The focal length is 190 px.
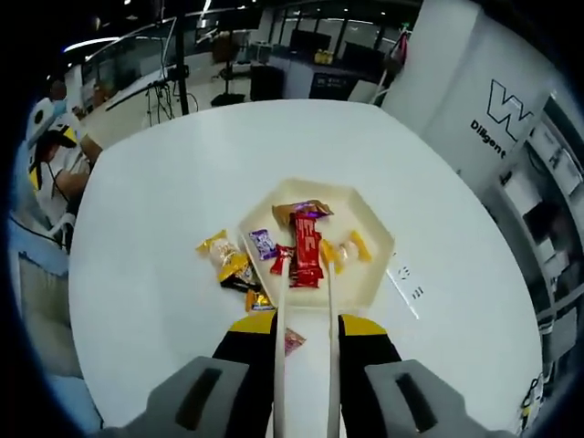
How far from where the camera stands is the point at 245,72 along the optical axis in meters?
2.975

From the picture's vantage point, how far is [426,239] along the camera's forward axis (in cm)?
33.2

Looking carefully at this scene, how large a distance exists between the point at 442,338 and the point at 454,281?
12.5 cm

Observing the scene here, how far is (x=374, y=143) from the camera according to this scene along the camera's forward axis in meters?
0.503

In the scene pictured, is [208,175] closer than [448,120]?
Yes

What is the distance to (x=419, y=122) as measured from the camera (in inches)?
68.00

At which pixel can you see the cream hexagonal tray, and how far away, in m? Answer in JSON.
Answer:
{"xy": [376, 270], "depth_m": 0.254}

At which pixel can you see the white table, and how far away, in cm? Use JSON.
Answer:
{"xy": [165, 182], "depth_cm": 29.4}

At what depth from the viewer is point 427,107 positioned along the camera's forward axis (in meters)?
1.528

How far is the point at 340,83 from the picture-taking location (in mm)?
1693

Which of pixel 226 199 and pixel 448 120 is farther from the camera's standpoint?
pixel 448 120

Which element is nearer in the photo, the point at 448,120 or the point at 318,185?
the point at 318,185

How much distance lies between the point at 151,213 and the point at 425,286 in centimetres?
48.6

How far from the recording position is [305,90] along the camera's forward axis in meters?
1.727

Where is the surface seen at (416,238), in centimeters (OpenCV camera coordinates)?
(21.7, 2.0, 32.6)

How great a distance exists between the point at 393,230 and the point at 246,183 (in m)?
0.277

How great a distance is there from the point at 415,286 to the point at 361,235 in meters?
0.128

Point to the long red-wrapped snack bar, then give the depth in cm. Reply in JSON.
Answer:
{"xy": [307, 259], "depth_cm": 22.8}

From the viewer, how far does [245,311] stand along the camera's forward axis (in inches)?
8.29

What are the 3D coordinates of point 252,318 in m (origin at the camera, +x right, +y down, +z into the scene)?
(-0.028, 0.048, 0.093)
